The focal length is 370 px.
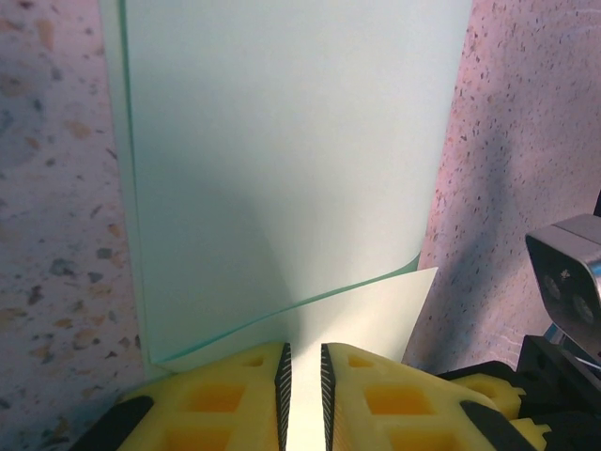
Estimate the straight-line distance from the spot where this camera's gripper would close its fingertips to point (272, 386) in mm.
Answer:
27

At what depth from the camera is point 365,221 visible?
10.4 centimetres

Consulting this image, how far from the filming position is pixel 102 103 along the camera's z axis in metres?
0.052

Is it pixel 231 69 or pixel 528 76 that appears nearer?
pixel 231 69

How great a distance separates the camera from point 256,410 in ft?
0.194

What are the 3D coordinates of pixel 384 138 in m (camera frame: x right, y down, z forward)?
(0.023, -0.024, 0.100)

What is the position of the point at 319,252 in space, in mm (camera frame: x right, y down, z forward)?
(5, 7, 94)

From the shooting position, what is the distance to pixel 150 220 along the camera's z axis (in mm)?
61

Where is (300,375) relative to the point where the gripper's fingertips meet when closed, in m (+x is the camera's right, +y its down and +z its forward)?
(-0.001, 0.008, 0.009)

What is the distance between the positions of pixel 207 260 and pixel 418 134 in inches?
2.99

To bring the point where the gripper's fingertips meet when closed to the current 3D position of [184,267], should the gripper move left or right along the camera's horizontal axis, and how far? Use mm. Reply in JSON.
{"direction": "left", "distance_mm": 23}

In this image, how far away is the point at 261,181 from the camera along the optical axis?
75 millimetres

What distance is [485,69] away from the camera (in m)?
0.133

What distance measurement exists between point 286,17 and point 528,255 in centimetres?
25.1

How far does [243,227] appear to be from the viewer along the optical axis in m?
0.075

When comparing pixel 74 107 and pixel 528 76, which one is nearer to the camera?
pixel 74 107

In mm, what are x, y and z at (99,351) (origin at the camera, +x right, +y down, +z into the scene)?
(-34, 21, 61)

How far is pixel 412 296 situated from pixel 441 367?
74mm

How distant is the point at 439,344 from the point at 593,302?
0.074 meters

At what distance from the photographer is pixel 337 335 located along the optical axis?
11.0cm

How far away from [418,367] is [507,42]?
0.459ft

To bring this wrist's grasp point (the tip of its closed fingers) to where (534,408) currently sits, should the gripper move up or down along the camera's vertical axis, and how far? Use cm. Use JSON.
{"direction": "down", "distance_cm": 3.4}

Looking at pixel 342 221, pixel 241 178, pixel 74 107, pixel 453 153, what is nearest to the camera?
pixel 74 107

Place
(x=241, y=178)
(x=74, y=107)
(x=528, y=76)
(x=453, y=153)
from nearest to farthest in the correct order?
(x=74, y=107), (x=241, y=178), (x=453, y=153), (x=528, y=76)

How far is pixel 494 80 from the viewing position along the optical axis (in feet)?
0.461

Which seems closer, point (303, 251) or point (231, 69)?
point (231, 69)
